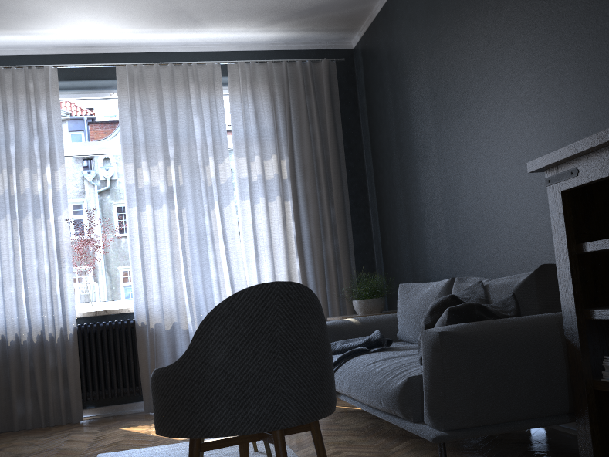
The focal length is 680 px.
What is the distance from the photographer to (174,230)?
545 centimetres

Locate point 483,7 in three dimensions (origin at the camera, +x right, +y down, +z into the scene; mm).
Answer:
(976, -1203, 3768)

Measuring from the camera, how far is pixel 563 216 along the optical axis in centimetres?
241

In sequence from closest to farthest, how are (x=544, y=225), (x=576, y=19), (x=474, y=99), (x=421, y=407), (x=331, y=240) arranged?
(x=421, y=407), (x=576, y=19), (x=544, y=225), (x=474, y=99), (x=331, y=240)

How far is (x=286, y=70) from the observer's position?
19.1 ft

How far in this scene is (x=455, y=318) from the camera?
8.62 ft

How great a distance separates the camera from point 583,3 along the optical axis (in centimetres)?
291

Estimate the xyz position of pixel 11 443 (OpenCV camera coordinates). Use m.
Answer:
(-1.95, 1.43, 4.53)

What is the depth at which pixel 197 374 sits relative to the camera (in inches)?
82.0

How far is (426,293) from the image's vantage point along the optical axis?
3.94 metres

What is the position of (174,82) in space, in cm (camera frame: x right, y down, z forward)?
(-105, -119, 564)

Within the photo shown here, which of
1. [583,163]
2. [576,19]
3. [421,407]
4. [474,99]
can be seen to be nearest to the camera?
[583,163]

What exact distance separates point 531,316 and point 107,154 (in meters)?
4.24

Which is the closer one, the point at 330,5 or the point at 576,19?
the point at 576,19

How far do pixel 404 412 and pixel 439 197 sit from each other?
212cm

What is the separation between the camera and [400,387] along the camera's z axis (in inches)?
106

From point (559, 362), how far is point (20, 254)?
4.18 m

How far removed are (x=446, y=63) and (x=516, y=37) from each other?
0.86 meters

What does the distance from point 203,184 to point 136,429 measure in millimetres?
2009

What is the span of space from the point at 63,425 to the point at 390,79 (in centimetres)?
361

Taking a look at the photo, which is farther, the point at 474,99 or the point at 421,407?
the point at 474,99

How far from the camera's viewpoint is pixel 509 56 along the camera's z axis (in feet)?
11.6

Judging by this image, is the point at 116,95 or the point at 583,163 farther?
the point at 116,95
